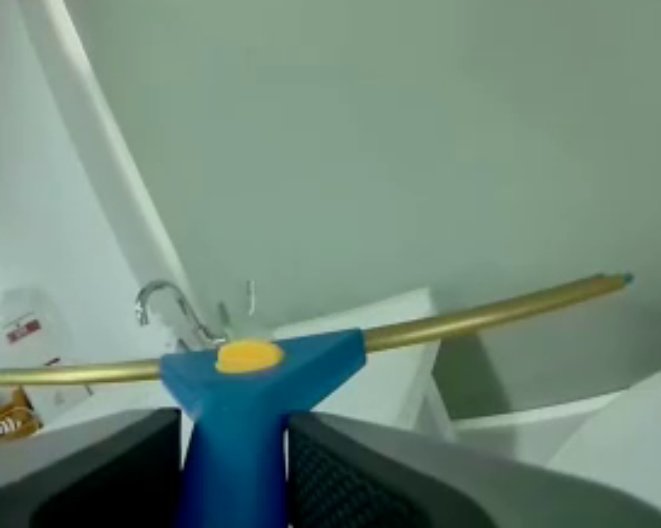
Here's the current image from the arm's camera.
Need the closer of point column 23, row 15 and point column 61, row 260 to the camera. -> point column 23, row 15
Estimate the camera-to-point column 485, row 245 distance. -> approx. 680 mm
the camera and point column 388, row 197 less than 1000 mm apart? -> yep
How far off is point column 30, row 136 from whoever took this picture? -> approx. 1003 mm
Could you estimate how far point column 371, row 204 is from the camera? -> approx. 745 mm
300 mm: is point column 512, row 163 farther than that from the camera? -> yep
